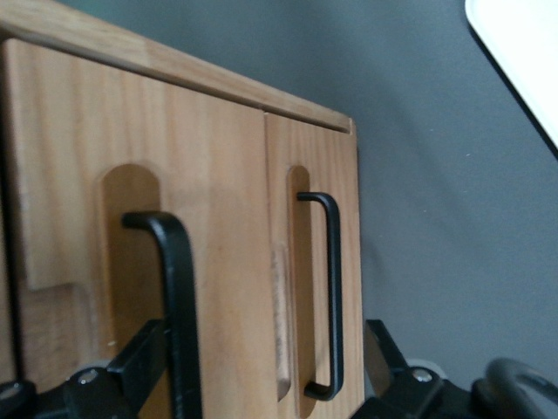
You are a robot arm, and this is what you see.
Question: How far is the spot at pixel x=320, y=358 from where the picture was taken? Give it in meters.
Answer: 0.281m

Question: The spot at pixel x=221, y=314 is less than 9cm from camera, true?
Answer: no

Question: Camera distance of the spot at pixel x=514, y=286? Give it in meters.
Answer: 0.298m

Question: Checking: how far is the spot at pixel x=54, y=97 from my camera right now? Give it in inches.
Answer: 4.8in

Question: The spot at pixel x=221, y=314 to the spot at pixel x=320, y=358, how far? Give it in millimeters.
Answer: 130mm

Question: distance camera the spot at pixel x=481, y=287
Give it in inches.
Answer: 12.3in

